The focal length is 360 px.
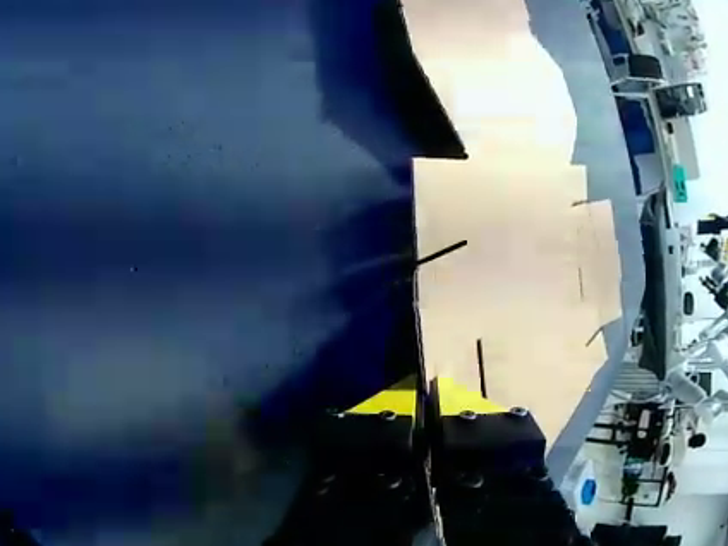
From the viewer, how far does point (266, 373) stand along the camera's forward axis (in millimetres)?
112

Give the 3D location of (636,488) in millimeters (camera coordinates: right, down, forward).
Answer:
(4295, 3842, 4011)

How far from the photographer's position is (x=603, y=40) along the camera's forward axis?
1.162 m

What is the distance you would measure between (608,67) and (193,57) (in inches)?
69.10

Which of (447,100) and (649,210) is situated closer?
(447,100)

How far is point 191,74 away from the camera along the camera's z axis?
0.095 meters

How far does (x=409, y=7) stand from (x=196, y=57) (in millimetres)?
116

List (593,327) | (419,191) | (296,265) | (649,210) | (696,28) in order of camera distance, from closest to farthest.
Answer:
(296,265)
(419,191)
(593,327)
(649,210)
(696,28)

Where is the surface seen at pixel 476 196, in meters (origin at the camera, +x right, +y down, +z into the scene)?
(0.056, -0.038, 0.172)

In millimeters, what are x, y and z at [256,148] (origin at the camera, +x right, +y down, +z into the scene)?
(-37, -40, 111)

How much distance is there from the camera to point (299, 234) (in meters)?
0.122

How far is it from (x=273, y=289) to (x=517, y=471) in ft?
0.287

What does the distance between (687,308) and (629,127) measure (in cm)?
225.4

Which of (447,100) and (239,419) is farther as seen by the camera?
(447,100)

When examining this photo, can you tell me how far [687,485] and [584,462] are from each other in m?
4.746

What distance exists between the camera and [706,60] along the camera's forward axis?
2.236 meters

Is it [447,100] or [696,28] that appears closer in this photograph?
[447,100]

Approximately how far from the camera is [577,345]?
265 mm

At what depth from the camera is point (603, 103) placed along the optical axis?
0.457 meters

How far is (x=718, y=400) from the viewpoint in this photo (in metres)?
1.003

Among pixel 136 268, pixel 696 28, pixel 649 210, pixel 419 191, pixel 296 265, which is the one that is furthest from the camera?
pixel 696 28

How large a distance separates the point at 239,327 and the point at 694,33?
5.246 m

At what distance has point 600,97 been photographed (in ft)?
1.471
